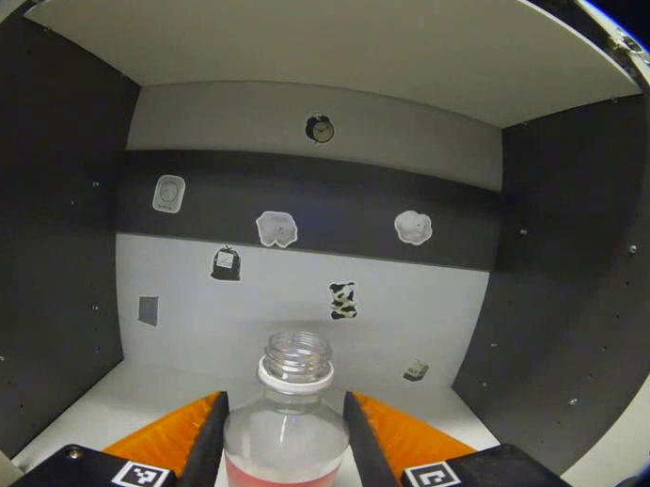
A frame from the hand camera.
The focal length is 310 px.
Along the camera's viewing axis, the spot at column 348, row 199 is 0.33 m out.
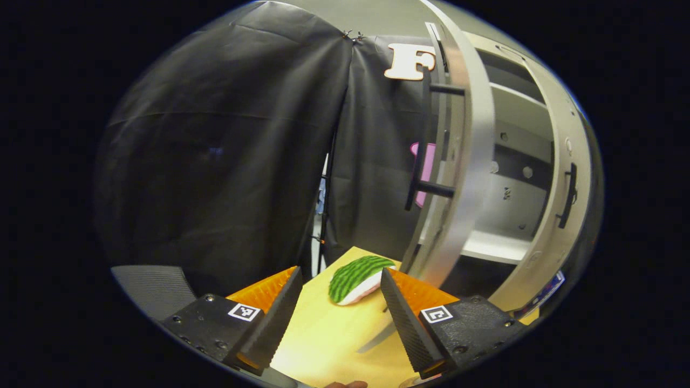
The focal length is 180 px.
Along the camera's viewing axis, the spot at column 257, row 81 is 0.36 m out.
